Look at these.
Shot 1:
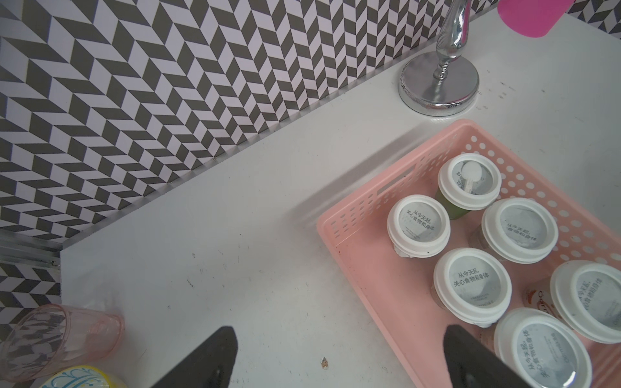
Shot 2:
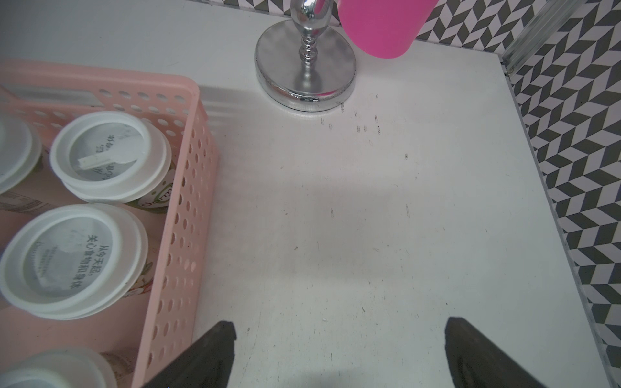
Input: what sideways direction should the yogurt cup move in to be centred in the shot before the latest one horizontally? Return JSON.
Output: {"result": "left"}
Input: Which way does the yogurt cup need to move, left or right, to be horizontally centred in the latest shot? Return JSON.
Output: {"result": "right"}
